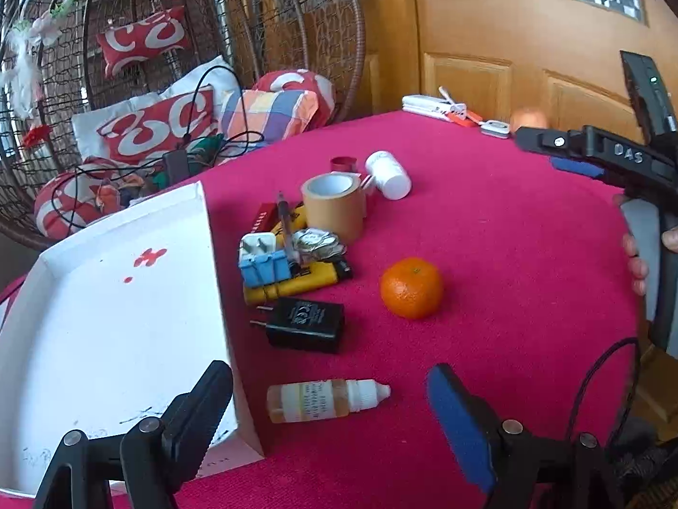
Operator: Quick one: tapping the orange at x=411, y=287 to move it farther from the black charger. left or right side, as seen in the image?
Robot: Left
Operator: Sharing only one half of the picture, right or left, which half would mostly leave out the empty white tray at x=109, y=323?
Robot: Right
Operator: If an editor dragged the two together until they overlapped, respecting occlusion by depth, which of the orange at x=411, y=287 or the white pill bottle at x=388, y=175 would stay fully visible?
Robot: The orange
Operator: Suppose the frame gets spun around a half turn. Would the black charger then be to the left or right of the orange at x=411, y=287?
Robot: Right
